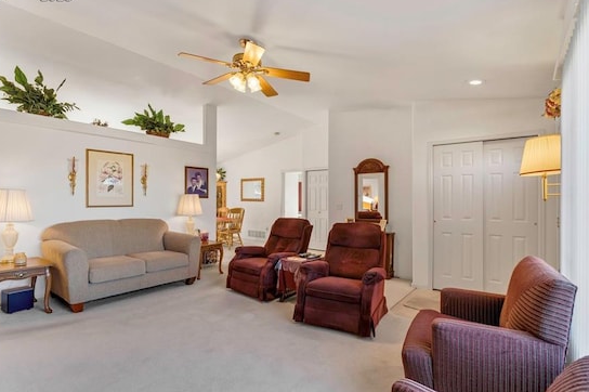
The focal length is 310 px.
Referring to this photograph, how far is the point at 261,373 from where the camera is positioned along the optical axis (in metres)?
2.24

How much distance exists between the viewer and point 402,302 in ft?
12.3

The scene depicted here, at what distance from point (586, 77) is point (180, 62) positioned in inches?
158

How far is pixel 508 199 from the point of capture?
373 centimetres

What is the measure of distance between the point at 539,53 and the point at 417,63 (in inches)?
39.6

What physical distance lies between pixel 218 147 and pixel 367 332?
678 cm

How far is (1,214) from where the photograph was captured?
3.37 m

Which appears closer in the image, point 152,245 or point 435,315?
point 435,315

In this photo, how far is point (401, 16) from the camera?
2295 millimetres

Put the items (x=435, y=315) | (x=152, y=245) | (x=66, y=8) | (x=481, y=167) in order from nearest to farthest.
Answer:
(x=435, y=315)
(x=66, y=8)
(x=481, y=167)
(x=152, y=245)

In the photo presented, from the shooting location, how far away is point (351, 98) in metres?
4.67

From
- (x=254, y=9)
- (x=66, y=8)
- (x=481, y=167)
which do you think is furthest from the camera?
(x=481, y=167)

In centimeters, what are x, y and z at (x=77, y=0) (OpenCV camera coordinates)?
(-187, -169, 285)

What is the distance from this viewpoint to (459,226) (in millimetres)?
4083

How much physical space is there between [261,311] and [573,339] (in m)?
2.68

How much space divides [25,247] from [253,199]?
211 inches

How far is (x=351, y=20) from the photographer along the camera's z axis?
8.04 feet

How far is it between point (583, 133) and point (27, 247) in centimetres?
523

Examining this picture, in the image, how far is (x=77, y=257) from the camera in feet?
11.3

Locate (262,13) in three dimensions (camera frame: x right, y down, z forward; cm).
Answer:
(-25, -148, 258)

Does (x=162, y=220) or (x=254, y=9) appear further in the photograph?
(x=162, y=220)

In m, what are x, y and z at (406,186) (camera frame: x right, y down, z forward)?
(1.80, -0.15, 4.92)

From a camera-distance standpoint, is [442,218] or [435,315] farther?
[442,218]
